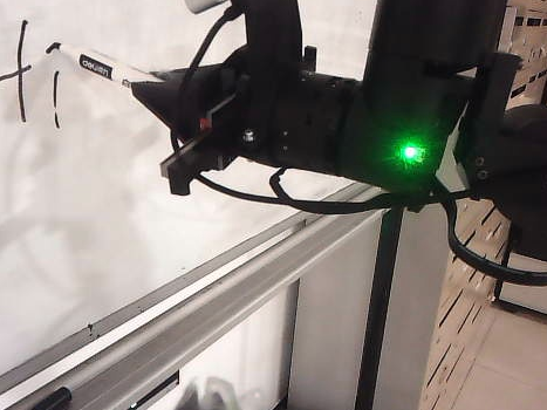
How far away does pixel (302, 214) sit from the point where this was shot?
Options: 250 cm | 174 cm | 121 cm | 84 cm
84 cm
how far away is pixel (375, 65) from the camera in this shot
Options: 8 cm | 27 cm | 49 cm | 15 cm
27 cm
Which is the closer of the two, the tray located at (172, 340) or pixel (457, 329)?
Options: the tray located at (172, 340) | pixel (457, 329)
the tray located at (172, 340)
